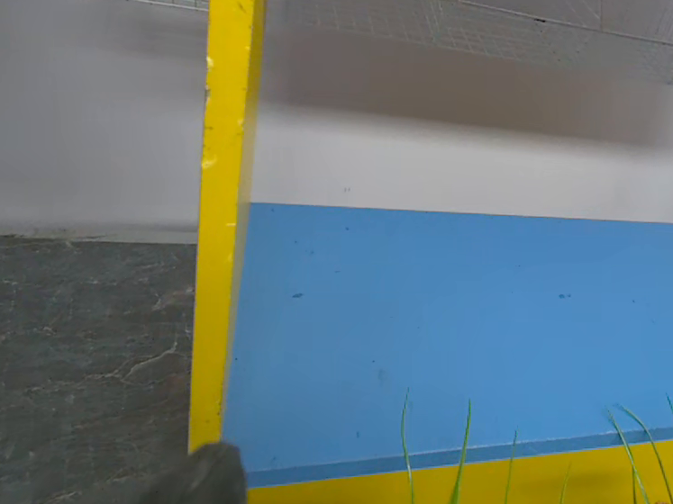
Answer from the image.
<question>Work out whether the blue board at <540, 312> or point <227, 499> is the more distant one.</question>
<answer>The blue board at <540, 312> lies farther out.</answer>
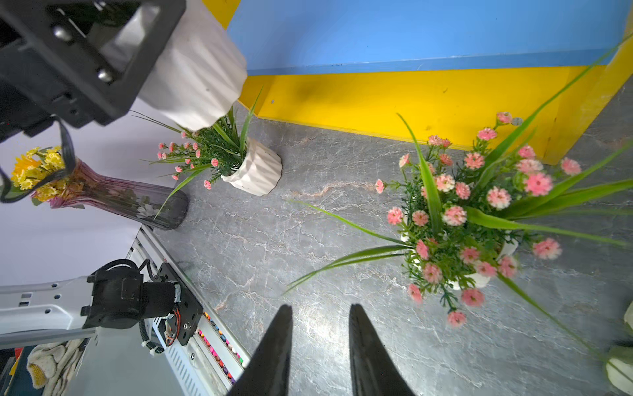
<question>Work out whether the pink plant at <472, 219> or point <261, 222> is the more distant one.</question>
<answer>Point <261, 222> lies farther out.</answer>
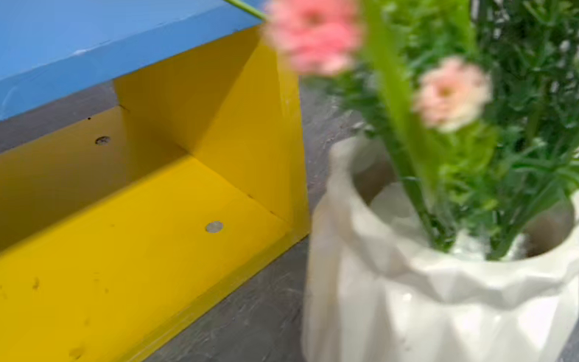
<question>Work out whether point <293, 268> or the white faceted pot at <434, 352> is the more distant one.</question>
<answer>Point <293, 268> lies farther out.</answer>
